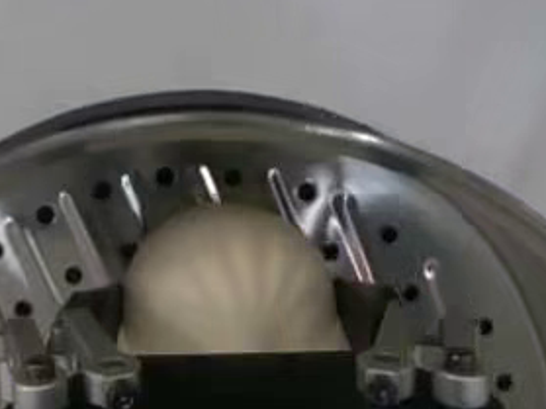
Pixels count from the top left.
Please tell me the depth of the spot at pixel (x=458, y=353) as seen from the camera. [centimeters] 16.1 cm
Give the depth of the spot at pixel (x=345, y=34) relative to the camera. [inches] 15.2 in
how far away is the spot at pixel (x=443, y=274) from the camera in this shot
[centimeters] 26.4 cm
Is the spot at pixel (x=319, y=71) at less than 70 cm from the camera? yes
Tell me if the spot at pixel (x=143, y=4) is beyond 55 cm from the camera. no
